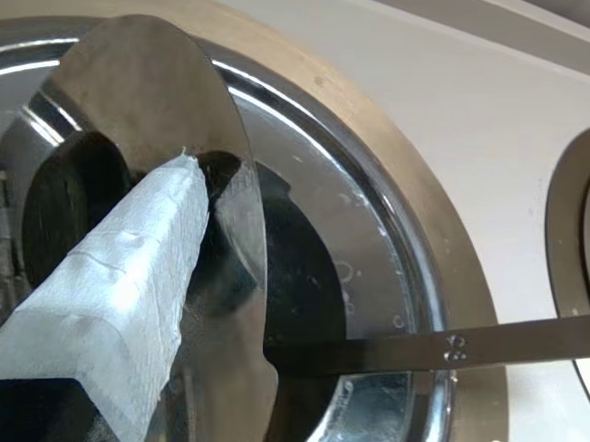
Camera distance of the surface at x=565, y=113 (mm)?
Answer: 390
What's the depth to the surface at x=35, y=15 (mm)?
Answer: 242
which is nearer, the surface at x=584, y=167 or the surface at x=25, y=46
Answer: surface at x=25, y=46
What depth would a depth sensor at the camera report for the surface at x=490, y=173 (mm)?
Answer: 334
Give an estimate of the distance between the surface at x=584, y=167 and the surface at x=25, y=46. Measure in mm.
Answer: 322
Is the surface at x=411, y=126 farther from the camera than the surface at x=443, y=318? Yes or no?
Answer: Yes
